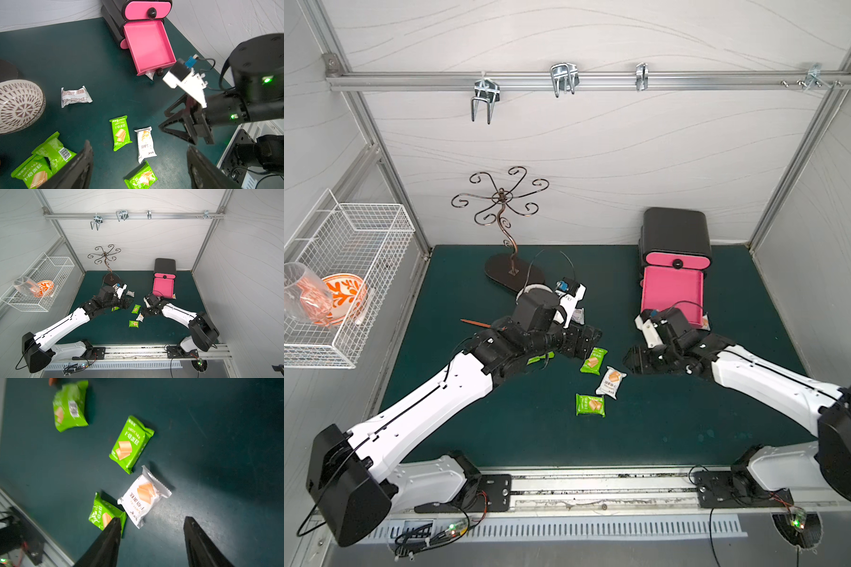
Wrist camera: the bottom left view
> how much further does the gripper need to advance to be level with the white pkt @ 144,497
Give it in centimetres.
7
